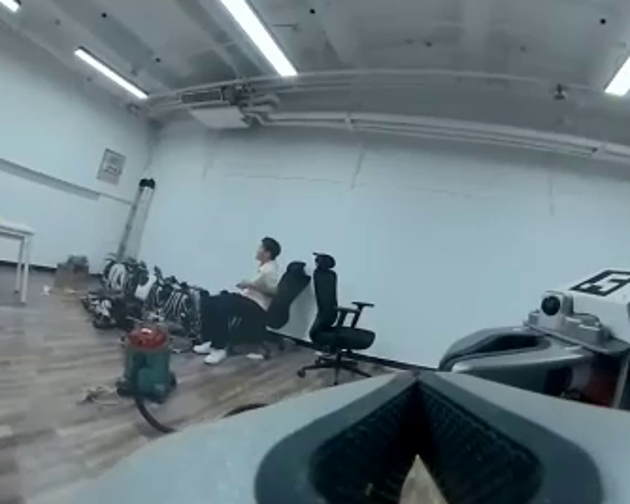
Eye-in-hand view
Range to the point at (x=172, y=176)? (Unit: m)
5.1

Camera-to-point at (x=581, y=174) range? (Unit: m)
2.3

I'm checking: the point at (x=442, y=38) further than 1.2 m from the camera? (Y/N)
Y.

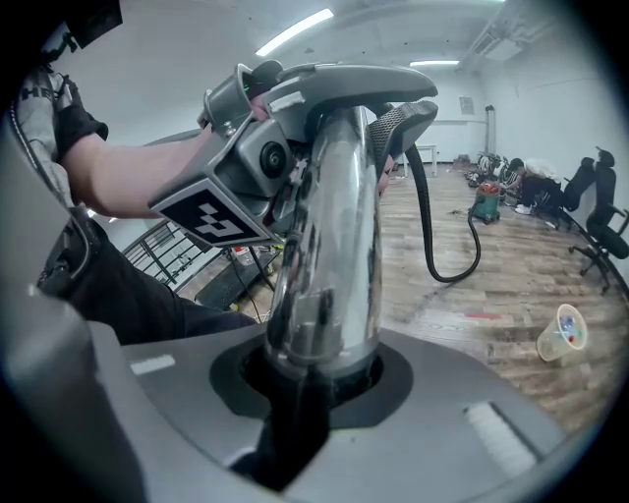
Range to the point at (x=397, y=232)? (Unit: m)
1.6

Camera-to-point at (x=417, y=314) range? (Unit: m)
0.8

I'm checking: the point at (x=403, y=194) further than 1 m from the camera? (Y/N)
Y.

